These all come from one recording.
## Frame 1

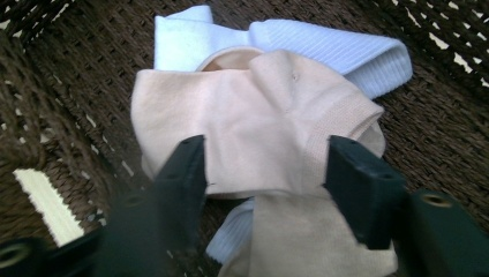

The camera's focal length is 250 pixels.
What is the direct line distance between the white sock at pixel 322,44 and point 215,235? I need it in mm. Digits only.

149

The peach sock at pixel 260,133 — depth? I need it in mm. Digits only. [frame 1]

157

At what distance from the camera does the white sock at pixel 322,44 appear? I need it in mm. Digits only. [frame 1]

171

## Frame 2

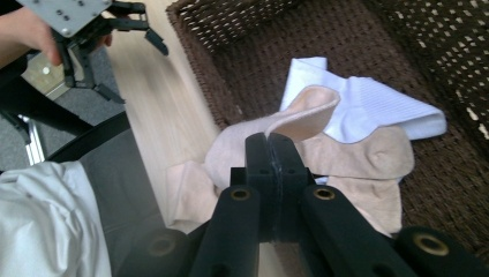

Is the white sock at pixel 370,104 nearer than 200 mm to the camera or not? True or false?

False

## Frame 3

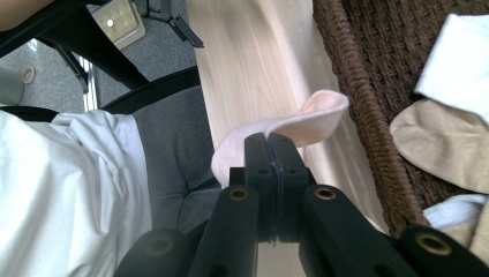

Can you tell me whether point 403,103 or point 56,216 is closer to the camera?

point 403,103

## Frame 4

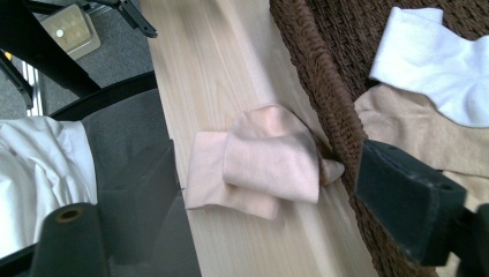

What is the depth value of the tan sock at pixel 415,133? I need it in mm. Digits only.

219

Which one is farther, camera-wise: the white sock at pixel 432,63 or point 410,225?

white sock at pixel 432,63

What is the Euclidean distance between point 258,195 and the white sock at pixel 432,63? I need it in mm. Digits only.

201

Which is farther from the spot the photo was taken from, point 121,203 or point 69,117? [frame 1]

point 69,117

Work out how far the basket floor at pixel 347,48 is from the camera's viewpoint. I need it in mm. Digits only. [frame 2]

341

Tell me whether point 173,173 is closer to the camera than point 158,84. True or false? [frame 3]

True

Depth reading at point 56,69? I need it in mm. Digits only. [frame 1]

216

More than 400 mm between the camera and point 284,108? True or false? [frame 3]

False

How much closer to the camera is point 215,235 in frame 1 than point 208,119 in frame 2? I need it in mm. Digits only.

202

